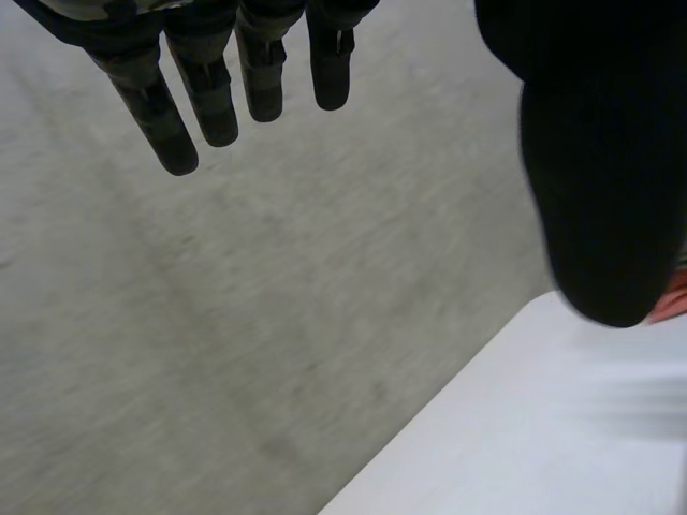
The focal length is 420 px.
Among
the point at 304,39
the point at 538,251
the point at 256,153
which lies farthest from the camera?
the point at 538,251

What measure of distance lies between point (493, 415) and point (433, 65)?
809 millimetres

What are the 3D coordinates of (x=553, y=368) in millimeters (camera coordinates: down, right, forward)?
(145, 281, 565)

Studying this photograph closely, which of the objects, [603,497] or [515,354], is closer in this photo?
[603,497]

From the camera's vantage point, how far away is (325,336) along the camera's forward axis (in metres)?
0.668

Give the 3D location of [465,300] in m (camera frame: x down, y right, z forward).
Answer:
(0.078, 0.237, 0.828)

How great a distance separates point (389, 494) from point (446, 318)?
35.7cm

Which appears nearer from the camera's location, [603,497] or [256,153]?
[603,497]

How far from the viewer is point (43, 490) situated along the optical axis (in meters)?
0.458

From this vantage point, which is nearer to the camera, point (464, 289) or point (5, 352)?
point (5, 352)

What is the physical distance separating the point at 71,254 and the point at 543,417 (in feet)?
1.998

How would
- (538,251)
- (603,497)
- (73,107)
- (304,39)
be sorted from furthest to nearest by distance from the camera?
(538,251) > (304,39) > (73,107) > (603,497)

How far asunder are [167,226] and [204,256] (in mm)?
66

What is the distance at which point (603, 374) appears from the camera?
0.482 m

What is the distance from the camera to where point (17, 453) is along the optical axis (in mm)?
458

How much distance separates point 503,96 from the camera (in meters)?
1.107

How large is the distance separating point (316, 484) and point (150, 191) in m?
0.483

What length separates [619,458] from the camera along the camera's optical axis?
354 mm

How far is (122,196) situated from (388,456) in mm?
532

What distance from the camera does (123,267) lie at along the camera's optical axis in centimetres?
56.3

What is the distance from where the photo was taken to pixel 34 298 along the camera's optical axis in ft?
1.660

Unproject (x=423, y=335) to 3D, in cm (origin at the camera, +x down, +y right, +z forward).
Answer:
(13.3, 14.2, 75.7)

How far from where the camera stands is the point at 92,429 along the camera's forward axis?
49.4 cm
